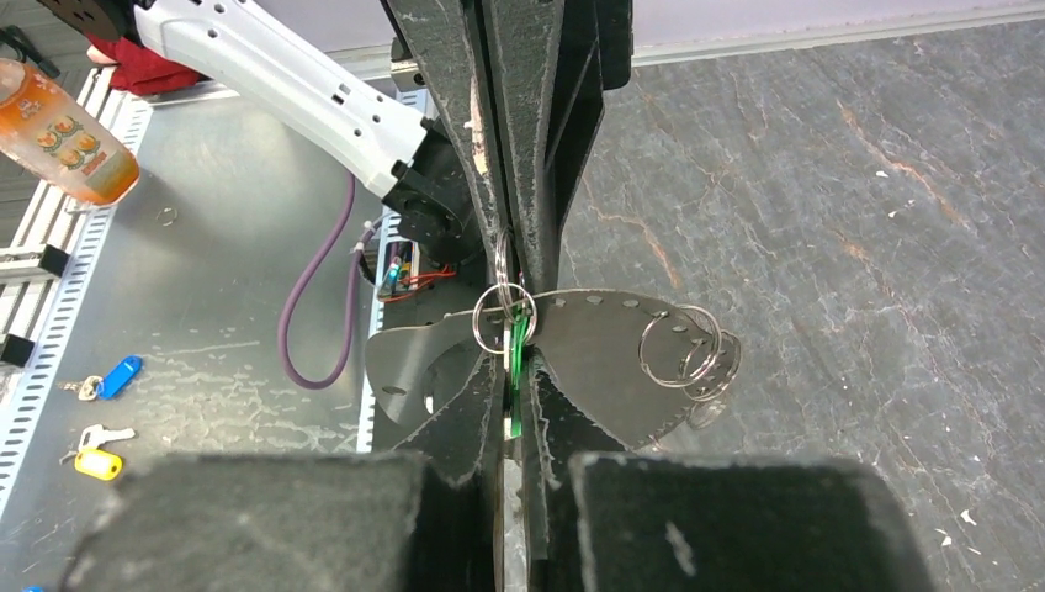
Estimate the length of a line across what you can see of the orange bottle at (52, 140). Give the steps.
Real span: about 8.4 cm
Edges: (30, 170), (79, 105)
Apparent span = sqrt((79 - 30)^2 + (170 - 105)^2) = 81 px
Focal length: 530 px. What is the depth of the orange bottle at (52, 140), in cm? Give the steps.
Distance = focal length * real span / apparent span = 530 * 8.4 / 81 = 55.0 cm
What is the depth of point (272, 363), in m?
0.517
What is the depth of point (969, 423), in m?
0.419
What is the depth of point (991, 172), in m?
0.508
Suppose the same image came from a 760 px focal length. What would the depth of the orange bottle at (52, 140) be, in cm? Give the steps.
Distance = focal length * real span / apparent span = 760 * 8.4 / 81 = 78.8 cm
